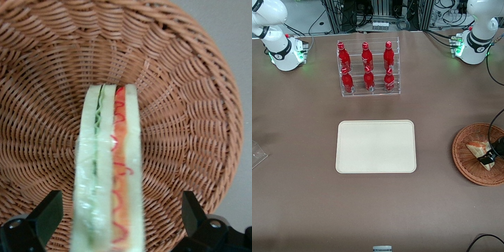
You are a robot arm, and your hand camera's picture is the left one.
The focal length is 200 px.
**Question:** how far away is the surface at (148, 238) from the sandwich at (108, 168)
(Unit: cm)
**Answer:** 14.2 cm.

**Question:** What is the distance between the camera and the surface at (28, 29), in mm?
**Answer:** 172 mm.

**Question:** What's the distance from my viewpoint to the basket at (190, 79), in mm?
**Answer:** 192 mm.

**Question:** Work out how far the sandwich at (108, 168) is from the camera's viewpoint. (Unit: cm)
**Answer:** 15.7 cm.

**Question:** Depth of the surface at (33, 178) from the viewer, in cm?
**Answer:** 23.3 cm.

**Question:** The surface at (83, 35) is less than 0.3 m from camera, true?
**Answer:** Yes.

